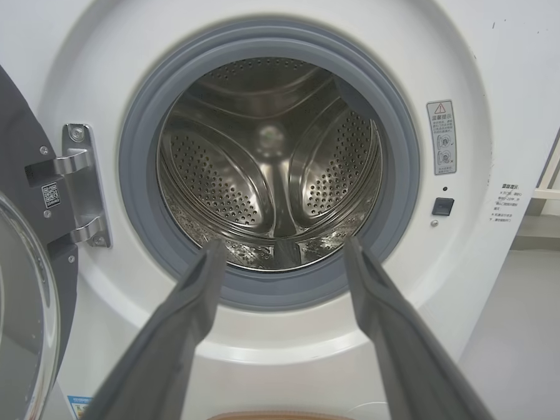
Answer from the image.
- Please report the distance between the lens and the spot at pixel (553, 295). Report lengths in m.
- 1.018 meters
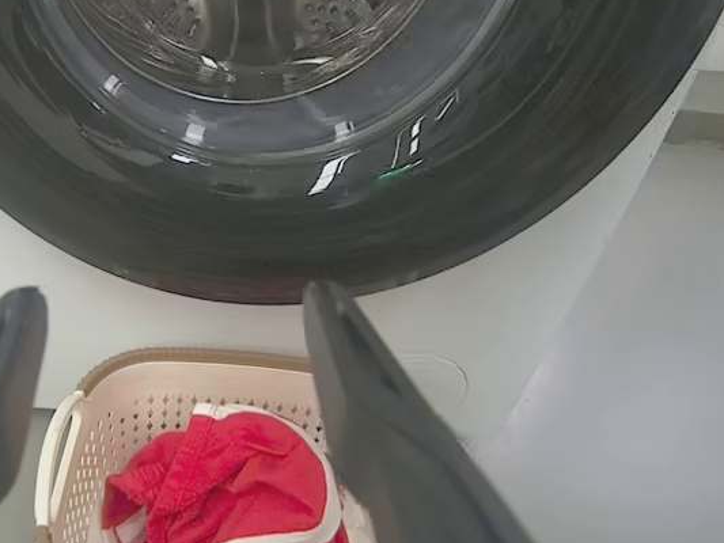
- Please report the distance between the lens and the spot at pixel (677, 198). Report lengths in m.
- 1.333 meters
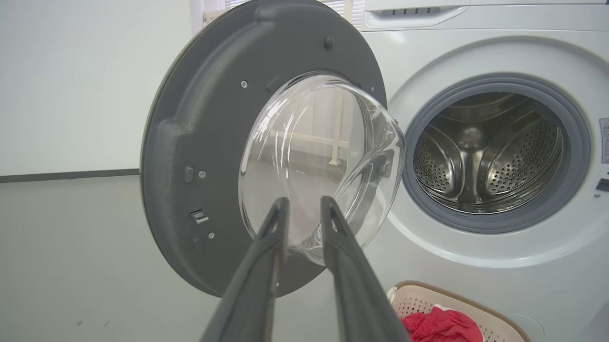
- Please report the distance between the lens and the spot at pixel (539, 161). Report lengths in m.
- 0.701 meters
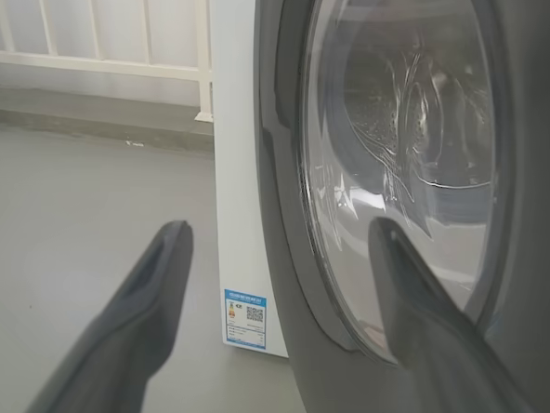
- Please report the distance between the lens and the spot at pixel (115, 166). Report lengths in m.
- 1.498 meters
